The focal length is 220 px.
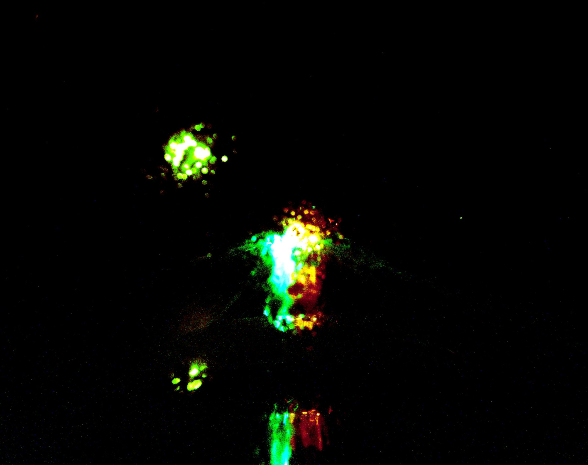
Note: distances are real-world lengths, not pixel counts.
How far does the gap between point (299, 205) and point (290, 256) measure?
61.5 m

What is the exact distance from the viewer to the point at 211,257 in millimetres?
14597

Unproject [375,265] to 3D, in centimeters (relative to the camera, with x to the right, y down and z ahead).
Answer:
(309, 137, 882)

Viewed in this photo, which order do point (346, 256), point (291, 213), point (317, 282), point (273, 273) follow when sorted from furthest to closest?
point (291, 213), point (346, 256), point (273, 273), point (317, 282)

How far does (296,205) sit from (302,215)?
3.65m

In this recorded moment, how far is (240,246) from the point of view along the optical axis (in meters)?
23.7

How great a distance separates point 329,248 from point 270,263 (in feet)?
24.7

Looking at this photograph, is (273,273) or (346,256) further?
(346,256)

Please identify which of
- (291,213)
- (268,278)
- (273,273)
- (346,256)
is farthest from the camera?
(291,213)

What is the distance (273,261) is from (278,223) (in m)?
50.3

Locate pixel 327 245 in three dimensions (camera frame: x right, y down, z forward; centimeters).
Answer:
(280, 131, 2113)

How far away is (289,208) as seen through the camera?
245 ft

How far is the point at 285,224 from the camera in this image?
73478mm

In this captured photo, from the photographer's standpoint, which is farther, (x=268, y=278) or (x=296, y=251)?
(x=296, y=251)

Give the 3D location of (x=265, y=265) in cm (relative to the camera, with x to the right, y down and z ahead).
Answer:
(-145, 152, 987)

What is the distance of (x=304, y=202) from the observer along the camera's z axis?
73.7m

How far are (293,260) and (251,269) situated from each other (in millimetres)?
4770

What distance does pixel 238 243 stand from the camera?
23.5 m

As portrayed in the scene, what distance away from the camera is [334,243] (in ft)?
68.5

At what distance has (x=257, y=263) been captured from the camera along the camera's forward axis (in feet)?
34.7

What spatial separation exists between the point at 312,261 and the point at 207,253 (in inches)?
353

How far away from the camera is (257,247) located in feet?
77.2
